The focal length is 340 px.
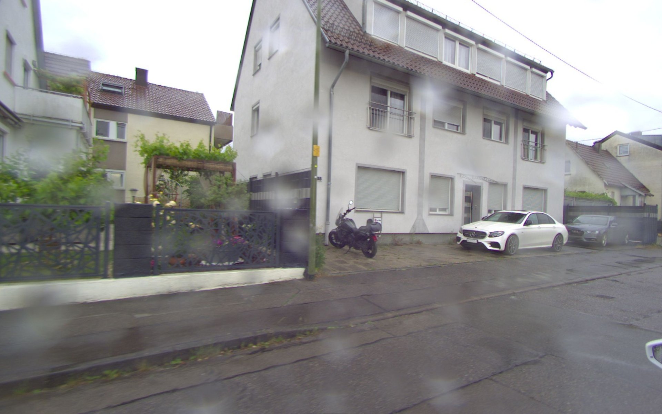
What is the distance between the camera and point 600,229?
15.5 meters

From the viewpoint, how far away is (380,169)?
40.7 ft

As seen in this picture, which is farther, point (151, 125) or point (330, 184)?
point (151, 125)

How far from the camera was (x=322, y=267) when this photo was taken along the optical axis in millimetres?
7347

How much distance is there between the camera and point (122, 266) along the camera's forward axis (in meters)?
5.14

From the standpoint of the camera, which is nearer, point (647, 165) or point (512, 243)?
point (512, 243)

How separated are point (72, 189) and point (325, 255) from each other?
5300 mm

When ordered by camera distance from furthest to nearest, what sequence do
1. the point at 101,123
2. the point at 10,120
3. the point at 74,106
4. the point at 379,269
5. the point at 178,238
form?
the point at 101,123
the point at 74,106
the point at 10,120
the point at 379,269
the point at 178,238

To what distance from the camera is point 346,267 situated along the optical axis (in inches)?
299

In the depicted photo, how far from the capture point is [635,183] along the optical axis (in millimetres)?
30104

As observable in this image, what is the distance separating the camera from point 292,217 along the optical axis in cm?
657

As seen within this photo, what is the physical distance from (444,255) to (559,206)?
42.8ft

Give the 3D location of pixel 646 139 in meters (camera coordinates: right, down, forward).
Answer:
(28.73, -6.20, 31.15)

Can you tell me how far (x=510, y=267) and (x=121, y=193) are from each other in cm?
2032

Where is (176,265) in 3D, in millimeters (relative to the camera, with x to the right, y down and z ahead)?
(-2941, 1014, 6358)

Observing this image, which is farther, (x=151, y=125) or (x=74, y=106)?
(x=151, y=125)

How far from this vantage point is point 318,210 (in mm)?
10937

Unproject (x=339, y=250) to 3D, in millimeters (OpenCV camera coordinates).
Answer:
(161, 1122, 9751)

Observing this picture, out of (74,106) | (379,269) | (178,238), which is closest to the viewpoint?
(178,238)

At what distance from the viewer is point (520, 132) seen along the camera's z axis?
16.9 meters

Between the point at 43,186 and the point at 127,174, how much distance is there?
16978 millimetres

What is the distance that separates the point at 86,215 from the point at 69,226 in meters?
0.25

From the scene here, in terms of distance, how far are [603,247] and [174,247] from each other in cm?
1593
